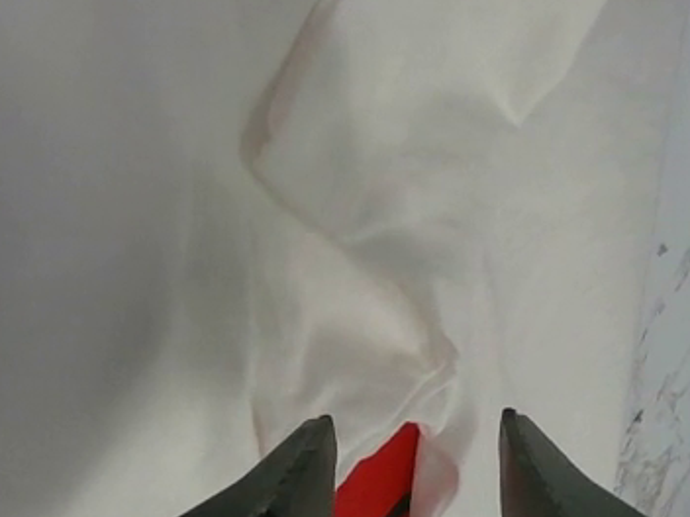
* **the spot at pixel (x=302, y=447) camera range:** 4.7 inches
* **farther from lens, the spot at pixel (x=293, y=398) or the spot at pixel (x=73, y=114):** the spot at pixel (x=293, y=398)
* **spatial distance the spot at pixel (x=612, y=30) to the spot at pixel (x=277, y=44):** 4.6 inches
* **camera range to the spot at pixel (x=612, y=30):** 9.0 inches
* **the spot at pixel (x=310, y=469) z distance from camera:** 4.5 inches
